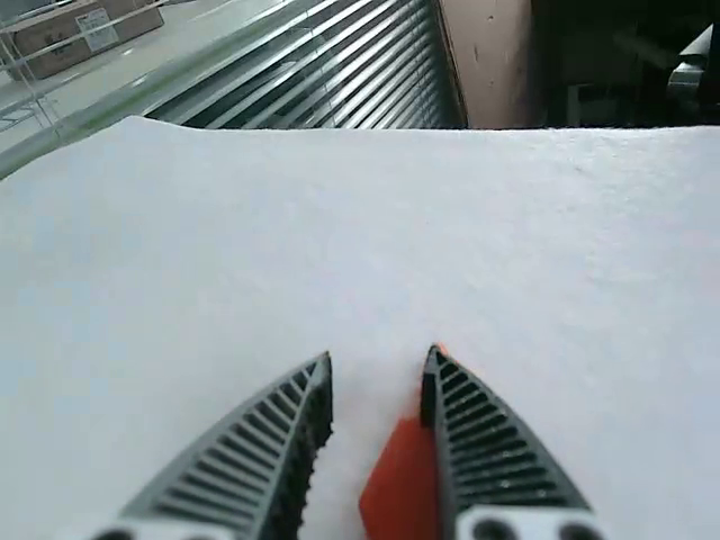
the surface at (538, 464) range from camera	0.091 m
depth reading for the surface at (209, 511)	0.084 m
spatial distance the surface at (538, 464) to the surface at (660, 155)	0.184 m
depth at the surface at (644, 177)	0.211 m
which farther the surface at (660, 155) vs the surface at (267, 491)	the surface at (660, 155)
